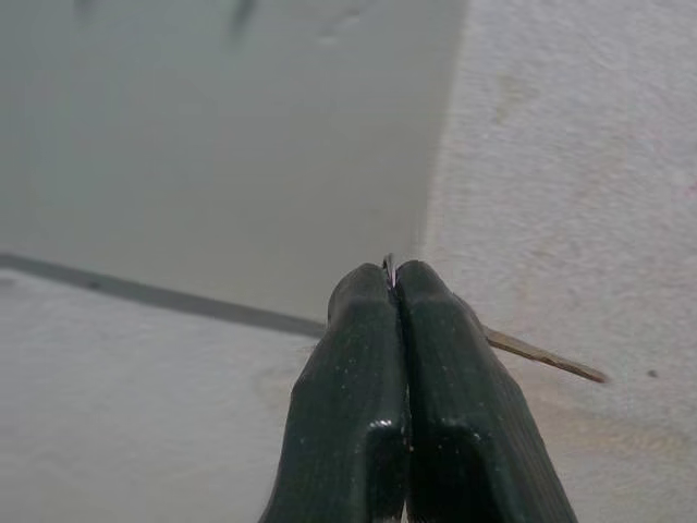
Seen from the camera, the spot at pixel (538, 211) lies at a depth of 5.8 inches.
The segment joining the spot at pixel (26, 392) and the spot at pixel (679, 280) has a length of 11.6 inches.
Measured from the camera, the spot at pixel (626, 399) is 6.5 inches away.
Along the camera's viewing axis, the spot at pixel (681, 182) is 5.4 inches out.
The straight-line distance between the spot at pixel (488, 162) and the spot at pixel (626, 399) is 4.1 inches.
